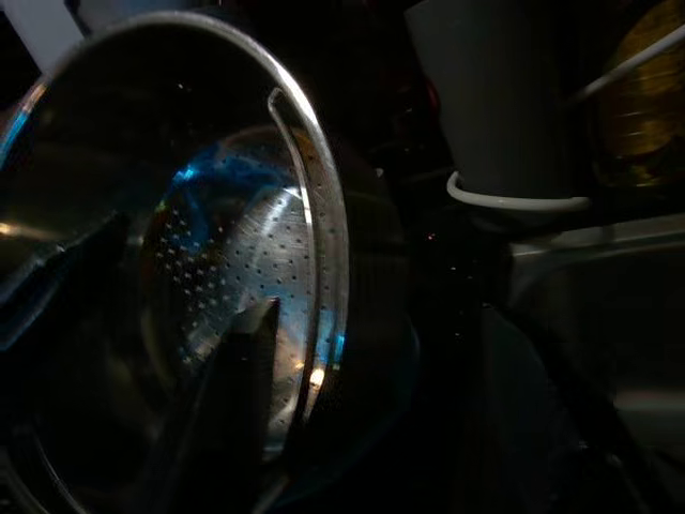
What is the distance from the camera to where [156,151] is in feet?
0.686

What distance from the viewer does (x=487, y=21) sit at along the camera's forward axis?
35.9 centimetres

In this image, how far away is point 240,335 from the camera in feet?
0.281

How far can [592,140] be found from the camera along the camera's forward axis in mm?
442

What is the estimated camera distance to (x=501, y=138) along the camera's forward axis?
40.0 centimetres

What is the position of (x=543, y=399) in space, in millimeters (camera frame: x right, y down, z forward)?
(35, 26, 75)

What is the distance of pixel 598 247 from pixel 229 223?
362 millimetres

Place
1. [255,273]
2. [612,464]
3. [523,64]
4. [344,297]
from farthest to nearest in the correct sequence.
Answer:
[523,64] > [255,273] > [344,297] > [612,464]

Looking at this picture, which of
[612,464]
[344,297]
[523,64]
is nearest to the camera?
[612,464]

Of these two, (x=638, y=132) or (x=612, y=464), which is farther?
(x=638, y=132)

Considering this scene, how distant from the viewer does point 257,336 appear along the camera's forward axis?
0.087 metres

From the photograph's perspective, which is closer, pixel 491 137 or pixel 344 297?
pixel 344 297

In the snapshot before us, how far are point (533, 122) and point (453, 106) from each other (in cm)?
7.4

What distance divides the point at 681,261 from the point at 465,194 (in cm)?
19.8

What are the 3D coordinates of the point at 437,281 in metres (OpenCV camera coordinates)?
(0.091, 0.031, 0.424)

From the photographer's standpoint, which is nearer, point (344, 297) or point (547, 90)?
point (344, 297)

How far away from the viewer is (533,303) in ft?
1.333

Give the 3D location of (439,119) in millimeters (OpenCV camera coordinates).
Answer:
(97, -133, 441)

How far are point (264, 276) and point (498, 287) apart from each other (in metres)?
0.274

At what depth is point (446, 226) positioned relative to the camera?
0.520 meters

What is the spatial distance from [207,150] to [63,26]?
30.2cm

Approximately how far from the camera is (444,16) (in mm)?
372
